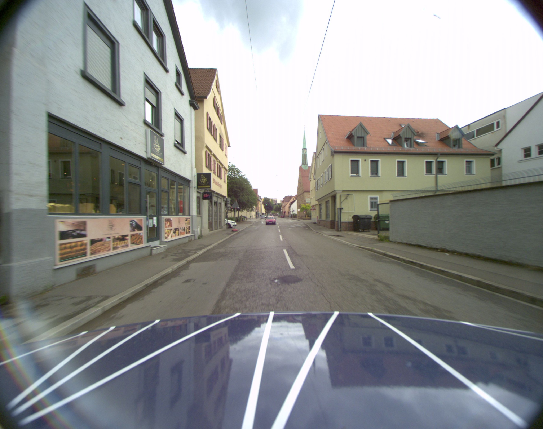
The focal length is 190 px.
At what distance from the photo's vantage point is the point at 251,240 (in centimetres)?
1275

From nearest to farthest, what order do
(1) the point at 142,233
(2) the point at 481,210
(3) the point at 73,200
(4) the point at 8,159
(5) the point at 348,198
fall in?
1. (4) the point at 8,159
2. (3) the point at 73,200
3. (2) the point at 481,210
4. (1) the point at 142,233
5. (5) the point at 348,198

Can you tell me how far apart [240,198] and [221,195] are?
18.1m

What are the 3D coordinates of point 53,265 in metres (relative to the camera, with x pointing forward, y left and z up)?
(4.12, 4.73, -1.04)

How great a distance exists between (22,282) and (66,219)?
1.62 metres

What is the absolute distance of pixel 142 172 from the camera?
7.29 m

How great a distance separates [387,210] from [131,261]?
18512 millimetres

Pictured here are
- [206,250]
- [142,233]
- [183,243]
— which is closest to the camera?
[142,233]

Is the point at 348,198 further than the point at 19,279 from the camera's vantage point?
Yes

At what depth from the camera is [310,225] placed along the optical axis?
26390mm

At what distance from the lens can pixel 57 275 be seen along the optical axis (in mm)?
3975

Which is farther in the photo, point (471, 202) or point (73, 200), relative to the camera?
point (471, 202)

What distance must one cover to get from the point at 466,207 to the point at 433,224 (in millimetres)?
1374

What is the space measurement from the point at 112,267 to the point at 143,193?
2.91m

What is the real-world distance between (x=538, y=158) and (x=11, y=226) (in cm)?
3097

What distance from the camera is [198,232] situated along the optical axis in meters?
12.5

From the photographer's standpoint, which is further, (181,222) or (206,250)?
(181,222)

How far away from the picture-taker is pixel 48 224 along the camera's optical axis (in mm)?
4023

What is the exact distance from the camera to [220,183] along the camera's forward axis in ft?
58.4

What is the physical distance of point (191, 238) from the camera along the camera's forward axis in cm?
1099

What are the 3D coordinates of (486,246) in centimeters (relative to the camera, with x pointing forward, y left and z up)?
(559, -627, -87)

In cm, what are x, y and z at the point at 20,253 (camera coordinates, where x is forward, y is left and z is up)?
(346, 458, -67)

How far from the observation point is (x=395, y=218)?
31.0ft
